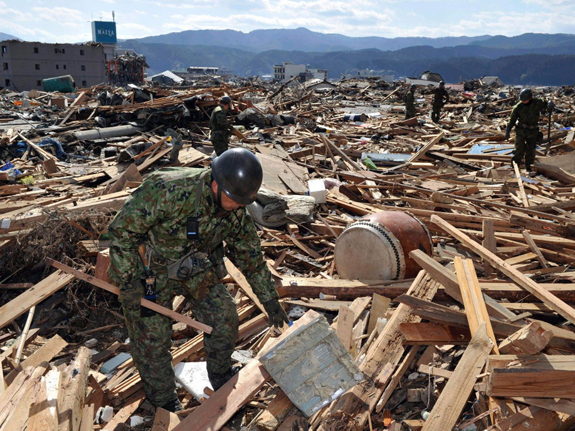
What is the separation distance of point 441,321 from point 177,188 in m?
2.28

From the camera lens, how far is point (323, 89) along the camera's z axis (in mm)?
31746

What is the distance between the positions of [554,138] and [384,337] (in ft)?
39.3

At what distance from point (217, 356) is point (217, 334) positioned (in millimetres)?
209

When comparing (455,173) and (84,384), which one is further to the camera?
(455,173)

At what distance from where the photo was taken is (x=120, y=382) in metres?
3.58

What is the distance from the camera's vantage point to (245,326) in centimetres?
413

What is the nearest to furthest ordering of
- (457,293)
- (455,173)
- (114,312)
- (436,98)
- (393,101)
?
(457,293) < (114,312) < (455,173) < (436,98) < (393,101)

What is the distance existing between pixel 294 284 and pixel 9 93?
1538 inches

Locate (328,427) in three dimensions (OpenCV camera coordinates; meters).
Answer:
(0.27, 1.37, 2.76)

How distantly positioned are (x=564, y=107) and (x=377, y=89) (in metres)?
15.5

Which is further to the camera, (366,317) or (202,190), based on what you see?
(366,317)

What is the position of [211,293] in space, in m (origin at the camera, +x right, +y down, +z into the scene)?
(-0.58, 0.60, 3.26)

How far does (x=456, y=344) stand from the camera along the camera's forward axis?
3389 mm

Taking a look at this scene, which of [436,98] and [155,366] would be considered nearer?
[155,366]

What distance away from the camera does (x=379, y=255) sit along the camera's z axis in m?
4.46

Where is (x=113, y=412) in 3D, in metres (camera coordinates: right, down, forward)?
(-1.35, 1.53, 3.30)

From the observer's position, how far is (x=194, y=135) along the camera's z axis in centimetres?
1395

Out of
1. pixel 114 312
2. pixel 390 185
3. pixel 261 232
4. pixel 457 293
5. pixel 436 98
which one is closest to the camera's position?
pixel 457 293

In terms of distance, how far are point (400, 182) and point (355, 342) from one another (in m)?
5.37

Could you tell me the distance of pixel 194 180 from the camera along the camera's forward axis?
300cm

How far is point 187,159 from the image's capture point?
10.0m

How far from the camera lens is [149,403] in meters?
3.41
